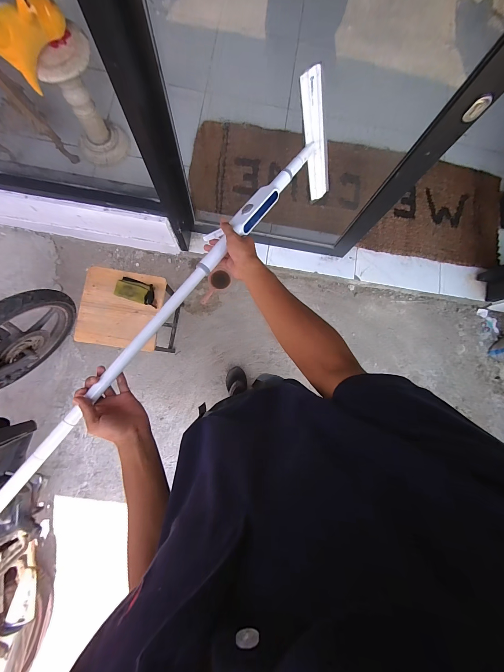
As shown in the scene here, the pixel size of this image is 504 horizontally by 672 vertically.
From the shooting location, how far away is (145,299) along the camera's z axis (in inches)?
39.24

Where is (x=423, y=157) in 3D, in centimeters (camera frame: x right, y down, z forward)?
(50.2, -52.1, 78.8)

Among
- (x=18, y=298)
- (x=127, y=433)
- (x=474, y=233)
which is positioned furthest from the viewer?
(x=474, y=233)

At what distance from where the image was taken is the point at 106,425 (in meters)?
0.43

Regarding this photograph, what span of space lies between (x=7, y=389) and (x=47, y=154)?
122.4cm

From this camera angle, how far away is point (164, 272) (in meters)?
1.47

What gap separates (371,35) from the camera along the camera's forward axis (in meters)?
1.78

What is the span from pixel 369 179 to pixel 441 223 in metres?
0.47

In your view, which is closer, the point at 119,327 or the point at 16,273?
the point at 119,327

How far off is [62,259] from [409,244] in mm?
1888

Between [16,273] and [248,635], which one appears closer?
[248,635]

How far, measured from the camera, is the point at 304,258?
57.97 inches

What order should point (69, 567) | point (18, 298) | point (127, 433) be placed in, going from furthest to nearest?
point (69, 567)
point (18, 298)
point (127, 433)

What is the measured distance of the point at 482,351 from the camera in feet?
5.11

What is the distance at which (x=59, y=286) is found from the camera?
55.85 inches

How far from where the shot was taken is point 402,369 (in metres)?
1.51

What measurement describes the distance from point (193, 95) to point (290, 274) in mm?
1118

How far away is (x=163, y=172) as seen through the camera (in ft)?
3.10

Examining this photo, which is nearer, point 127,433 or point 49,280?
point 127,433

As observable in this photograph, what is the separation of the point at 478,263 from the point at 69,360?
7.359 ft

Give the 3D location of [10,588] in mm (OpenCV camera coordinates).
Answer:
(-940, 983, 1047)

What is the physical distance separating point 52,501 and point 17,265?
1199mm

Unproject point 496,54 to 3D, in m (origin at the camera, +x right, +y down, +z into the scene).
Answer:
(0.502, -0.577, 0.552)
